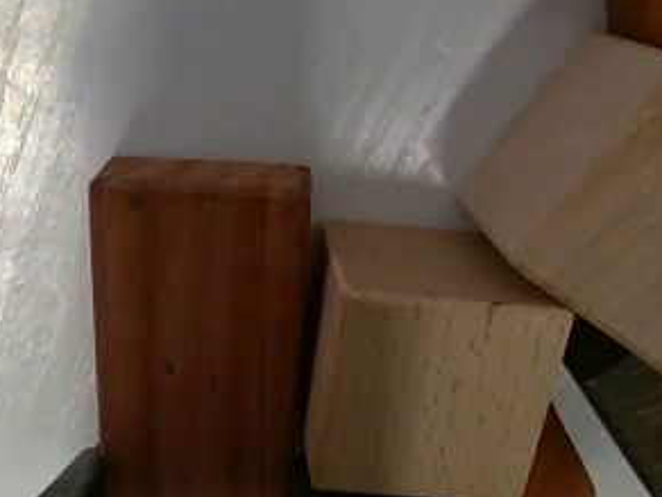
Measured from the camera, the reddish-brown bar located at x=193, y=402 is 126mm away.
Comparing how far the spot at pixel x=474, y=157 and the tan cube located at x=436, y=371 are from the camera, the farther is the spot at pixel x=474, y=157.
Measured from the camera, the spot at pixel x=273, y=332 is 122mm away.
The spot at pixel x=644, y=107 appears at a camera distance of 106mm.
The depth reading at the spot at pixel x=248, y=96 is 129mm.
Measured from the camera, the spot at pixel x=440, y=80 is 131mm away.
